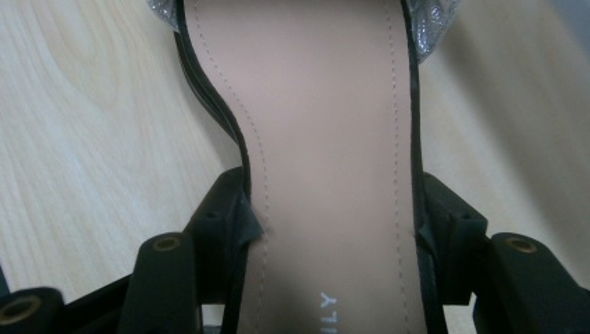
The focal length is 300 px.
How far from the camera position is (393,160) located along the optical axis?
0.276 feet

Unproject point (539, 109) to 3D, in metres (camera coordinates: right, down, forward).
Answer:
(0.108, -0.025, 0.132)

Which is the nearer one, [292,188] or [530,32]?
[292,188]

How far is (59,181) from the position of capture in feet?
0.415

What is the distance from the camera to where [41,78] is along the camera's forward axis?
0.131 meters

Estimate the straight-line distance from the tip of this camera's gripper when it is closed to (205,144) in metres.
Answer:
0.052

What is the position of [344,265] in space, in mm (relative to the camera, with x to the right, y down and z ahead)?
(13, 25, 76)

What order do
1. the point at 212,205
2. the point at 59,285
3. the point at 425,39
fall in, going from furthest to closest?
the point at 59,285
the point at 425,39
the point at 212,205

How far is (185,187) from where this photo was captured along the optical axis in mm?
127

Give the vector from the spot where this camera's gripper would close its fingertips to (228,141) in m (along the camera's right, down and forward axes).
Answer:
(-0.037, -0.017, 0.017)

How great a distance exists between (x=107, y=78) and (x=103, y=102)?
0.42 inches

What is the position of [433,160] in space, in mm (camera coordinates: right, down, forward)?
(60, -3, 129)

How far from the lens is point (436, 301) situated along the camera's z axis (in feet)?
0.232

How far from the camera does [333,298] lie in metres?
0.073

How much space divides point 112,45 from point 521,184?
0.619 ft

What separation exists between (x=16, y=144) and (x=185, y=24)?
0.098m

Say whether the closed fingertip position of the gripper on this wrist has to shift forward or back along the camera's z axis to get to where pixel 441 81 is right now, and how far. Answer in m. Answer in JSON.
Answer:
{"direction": "forward", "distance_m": 0.021}

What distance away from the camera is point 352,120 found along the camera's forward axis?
0.285 feet

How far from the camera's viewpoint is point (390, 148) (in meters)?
0.085

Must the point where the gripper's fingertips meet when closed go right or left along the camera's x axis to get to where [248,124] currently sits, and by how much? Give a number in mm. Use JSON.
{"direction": "left", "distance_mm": 22}

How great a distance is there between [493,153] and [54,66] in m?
0.195

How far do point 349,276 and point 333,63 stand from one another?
61 mm

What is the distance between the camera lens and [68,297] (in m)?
0.122

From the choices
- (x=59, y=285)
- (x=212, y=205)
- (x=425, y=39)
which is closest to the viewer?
(x=212, y=205)

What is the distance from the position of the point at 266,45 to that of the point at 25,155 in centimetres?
11.6

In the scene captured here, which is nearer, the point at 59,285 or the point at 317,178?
the point at 317,178

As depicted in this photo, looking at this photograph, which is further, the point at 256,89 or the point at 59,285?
the point at 59,285
